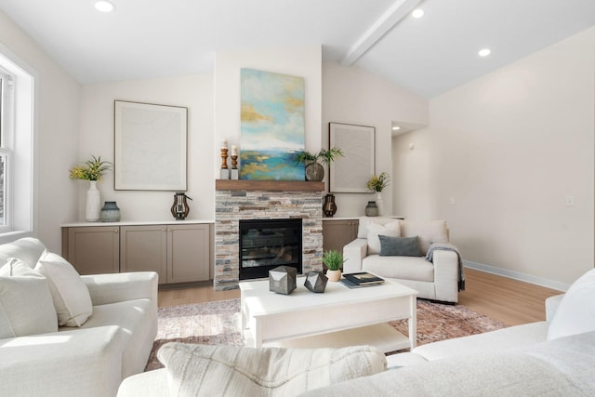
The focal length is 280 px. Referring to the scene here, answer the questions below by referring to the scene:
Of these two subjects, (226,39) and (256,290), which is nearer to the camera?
(256,290)

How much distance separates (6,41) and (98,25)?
2.29 ft

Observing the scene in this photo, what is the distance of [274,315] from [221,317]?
120 cm

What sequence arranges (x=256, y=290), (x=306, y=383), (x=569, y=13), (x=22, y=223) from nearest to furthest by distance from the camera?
(x=306, y=383) < (x=256, y=290) < (x=22, y=223) < (x=569, y=13)

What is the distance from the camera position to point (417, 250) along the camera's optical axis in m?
3.30

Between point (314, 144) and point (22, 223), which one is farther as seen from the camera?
point (314, 144)

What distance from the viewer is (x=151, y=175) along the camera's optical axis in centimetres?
383

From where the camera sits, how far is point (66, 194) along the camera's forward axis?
3293 mm

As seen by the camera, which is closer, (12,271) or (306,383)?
(306,383)

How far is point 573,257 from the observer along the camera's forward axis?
3283 millimetres

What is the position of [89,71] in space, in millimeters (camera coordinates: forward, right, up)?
(3354, -2488, 1525)

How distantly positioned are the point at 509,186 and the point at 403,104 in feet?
7.41

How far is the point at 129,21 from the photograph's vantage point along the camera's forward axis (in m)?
2.69

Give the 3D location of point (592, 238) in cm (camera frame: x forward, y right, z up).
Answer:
(312, 329, -45)

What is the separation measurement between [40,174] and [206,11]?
2.30 m

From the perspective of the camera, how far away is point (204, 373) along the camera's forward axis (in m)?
0.47

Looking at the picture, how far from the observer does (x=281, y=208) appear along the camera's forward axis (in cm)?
385

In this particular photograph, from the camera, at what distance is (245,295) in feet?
6.42

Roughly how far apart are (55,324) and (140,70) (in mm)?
3331

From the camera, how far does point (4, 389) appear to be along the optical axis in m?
0.97

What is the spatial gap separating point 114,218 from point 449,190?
17.0 feet

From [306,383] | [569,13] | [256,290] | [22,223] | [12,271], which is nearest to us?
[306,383]

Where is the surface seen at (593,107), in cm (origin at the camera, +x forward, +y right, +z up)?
(311, 329, 101)
